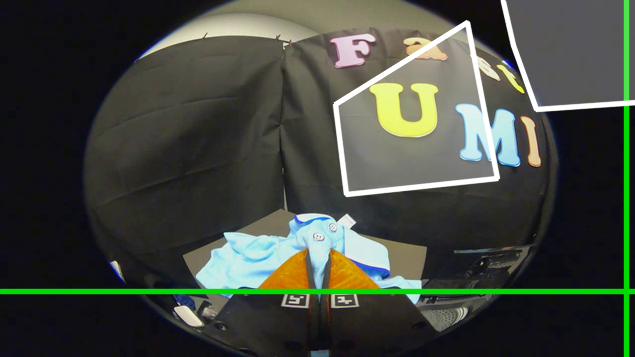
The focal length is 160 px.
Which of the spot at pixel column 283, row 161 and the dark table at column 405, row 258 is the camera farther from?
The farther one is the spot at pixel column 283, row 161.
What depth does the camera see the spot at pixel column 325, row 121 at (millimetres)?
I'd say 731 mm.
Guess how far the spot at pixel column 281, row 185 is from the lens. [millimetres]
Depth: 813 mm.
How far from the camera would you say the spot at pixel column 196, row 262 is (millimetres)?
Estimated at 192 mm.
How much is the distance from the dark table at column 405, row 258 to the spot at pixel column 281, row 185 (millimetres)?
Straight line: 700 mm.
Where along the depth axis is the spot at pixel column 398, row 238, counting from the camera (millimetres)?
It's roughly 772 mm from the lens.
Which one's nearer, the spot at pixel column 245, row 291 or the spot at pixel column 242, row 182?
Looks like the spot at pixel column 245, row 291.
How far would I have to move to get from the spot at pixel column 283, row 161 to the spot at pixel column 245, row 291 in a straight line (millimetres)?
Around 790 mm, point to point.
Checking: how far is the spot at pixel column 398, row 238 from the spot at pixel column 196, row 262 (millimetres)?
It comes to 883 mm.
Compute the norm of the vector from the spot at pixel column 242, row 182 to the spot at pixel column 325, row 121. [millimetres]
roughly 510 mm
